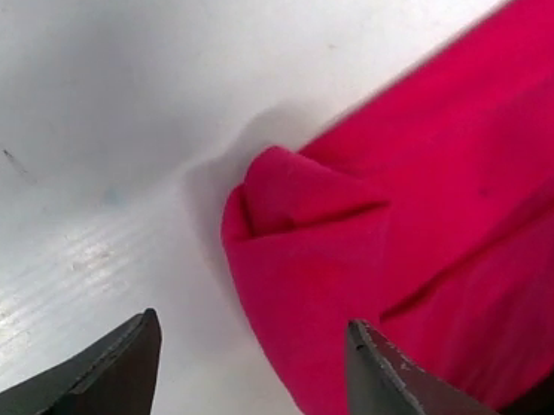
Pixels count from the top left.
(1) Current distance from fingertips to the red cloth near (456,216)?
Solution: ~6.5 in.
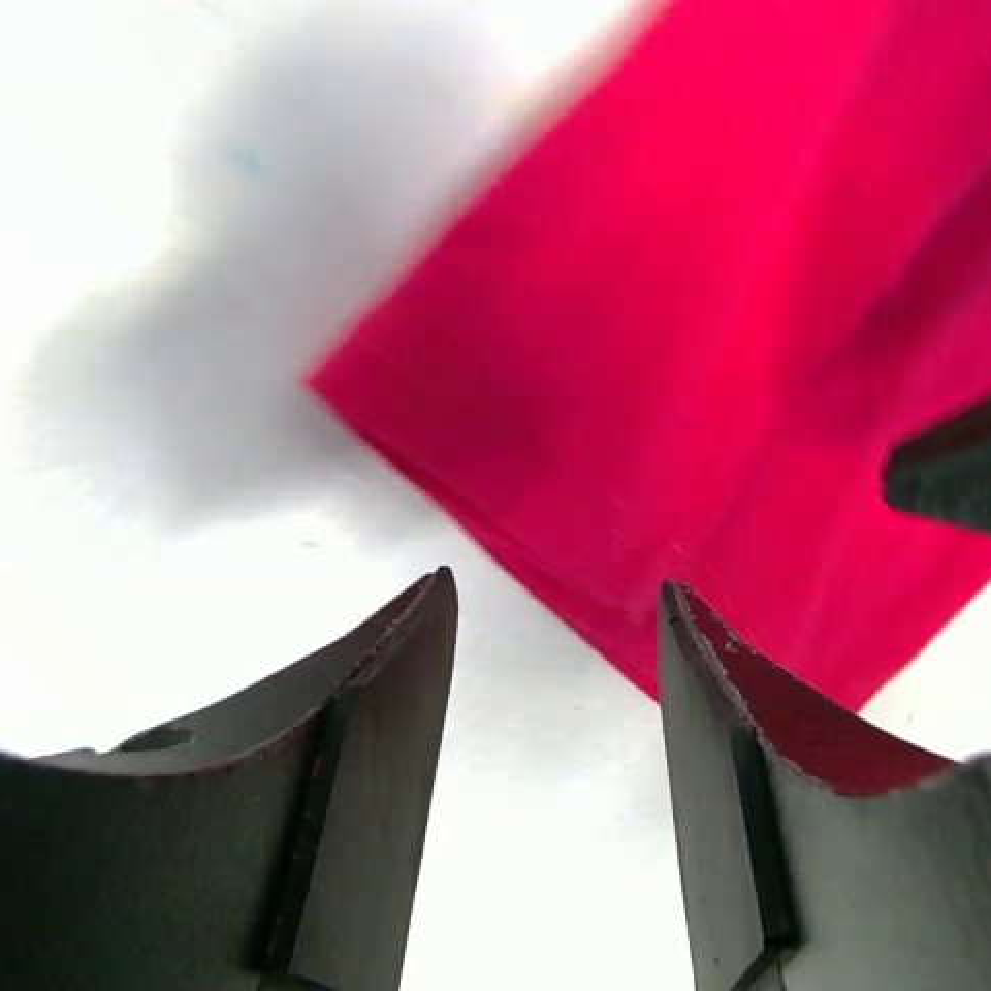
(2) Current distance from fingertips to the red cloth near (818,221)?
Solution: ~4.7 in.
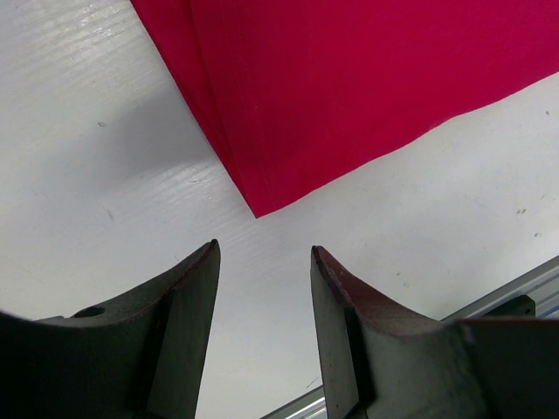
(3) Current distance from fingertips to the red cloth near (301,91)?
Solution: ~3.7 in.
